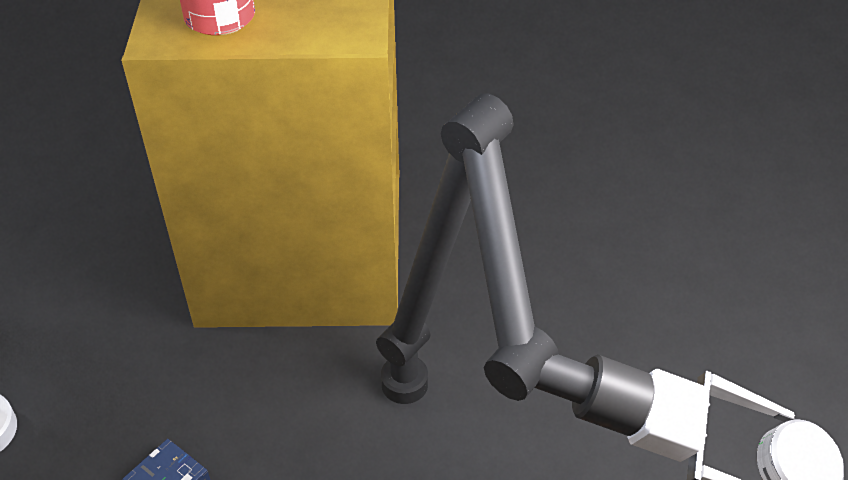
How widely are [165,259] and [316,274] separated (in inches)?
12.72

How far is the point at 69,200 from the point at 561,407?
2.994 ft

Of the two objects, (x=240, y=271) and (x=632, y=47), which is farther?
(x=632, y=47)

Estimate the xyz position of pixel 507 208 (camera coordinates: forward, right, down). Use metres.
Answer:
(1.043, 0.084, -0.032)

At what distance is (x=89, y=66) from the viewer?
6.695ft

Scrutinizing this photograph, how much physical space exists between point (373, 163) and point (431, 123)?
1.925 feet

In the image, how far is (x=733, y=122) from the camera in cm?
191.7

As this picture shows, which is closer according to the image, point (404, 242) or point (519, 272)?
point (519, 272)

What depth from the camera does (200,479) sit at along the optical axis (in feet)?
4.579

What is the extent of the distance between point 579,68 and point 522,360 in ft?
3.730

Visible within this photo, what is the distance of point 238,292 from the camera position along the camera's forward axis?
153.7cm

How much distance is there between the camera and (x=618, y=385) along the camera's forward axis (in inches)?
40.00

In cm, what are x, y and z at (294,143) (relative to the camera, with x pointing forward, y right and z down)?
(132.3, -16.5, -12.3)

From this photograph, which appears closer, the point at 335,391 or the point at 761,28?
the point at 335,391

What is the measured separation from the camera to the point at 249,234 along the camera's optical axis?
1.446m

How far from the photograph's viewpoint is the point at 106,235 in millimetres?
1731

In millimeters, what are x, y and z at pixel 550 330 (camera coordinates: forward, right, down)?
(1590, 193, 138)

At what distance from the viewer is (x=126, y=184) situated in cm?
181.3

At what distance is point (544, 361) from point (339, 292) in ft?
1.891

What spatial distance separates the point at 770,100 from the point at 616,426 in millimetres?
1132

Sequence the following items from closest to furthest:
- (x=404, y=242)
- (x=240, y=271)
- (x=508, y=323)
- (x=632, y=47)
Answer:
(x=508, y=323) < (x=240, y=271) < (x=404, y=242) < (x=632, y=47)

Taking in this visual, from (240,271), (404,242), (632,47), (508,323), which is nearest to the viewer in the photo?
(508,323)

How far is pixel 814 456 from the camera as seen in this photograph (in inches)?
41.89
